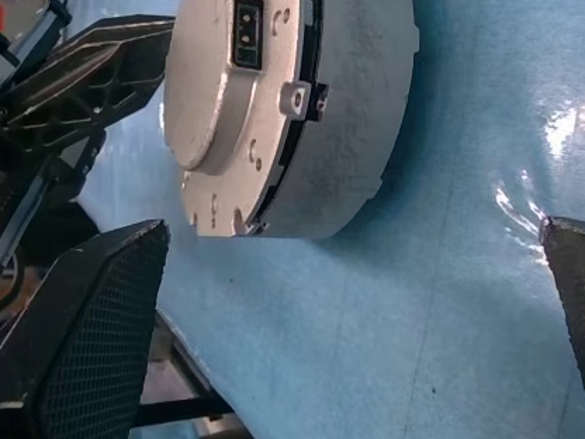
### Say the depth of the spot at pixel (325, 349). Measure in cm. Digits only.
18.0

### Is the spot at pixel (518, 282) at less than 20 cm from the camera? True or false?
True

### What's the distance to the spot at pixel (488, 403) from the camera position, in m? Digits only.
0.125

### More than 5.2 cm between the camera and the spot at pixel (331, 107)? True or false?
True

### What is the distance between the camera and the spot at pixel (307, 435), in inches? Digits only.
7.4

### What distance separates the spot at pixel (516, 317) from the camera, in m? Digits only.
0.118

